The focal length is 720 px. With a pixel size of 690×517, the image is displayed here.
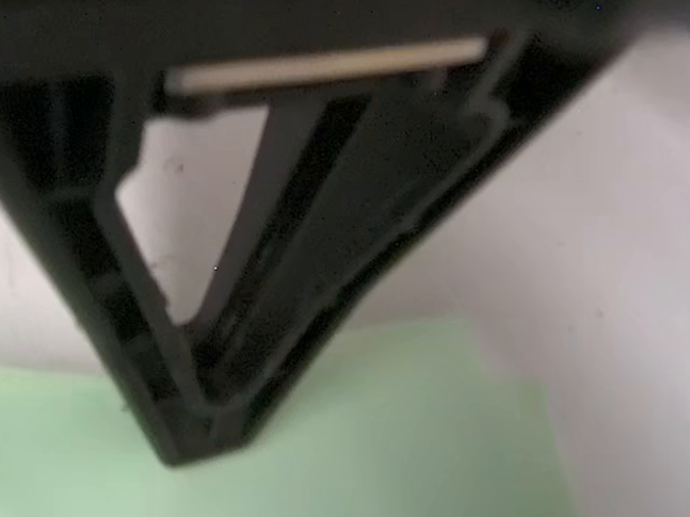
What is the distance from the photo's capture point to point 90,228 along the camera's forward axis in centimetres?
6.7

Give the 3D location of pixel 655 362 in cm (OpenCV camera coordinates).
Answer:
(4.9, 1.6, 13.7)

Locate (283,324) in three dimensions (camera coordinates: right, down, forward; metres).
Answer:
(-0.009, 0.008, 0.097)

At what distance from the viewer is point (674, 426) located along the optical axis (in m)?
0.133

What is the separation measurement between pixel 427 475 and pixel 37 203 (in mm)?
78

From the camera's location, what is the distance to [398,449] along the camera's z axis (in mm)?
118

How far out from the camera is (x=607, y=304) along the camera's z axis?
0.460 feet

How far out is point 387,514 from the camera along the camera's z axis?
0.372ft

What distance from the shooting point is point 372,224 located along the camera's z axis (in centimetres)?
8.8

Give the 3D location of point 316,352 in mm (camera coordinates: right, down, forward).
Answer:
(-5, 12, 103)

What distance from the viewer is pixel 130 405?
9.3cm

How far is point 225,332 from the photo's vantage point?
0.324 ft

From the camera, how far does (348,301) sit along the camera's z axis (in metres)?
0.096
